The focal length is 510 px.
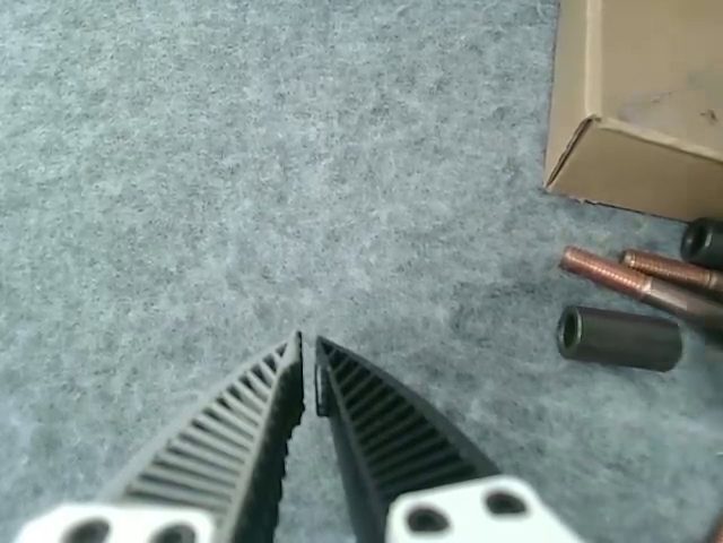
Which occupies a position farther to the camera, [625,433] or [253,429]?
[625,433]

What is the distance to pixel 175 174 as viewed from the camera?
0.196m

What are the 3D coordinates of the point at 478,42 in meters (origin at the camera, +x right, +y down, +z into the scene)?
(0.050, -0.098, 0.215)

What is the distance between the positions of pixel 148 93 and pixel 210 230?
0.070 metres

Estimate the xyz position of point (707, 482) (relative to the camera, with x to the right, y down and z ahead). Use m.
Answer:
(0.105, 0.062, 0.153)

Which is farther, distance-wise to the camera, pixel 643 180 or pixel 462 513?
pixel 643 180

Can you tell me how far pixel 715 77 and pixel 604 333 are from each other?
13.4 centimetres

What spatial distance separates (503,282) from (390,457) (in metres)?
0.102

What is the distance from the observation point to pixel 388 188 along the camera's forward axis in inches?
7.51

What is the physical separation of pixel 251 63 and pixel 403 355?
137 millimetres

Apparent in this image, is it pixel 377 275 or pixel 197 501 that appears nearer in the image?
pixel 197 501

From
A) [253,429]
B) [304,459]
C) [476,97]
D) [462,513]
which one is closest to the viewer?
[462,513]

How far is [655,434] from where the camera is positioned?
158 millimetres

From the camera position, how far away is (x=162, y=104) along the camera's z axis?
0.207 metres

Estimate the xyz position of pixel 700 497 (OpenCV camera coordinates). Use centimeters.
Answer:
(10.2, 6.5, 15.1)

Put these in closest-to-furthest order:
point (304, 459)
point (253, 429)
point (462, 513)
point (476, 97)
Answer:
1. point (462, 513)
2. point (253, 429)
3. point (304, 459)
4. point (476, 97)

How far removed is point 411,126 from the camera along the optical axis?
198 millimetres

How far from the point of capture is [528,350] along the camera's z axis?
168 millimetres

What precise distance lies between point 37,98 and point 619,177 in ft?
0.747

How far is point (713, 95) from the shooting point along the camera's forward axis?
20.8 centimetres

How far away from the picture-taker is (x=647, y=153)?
16.6 cm

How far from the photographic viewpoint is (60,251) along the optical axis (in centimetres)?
18.4

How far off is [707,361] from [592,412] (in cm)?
4.2
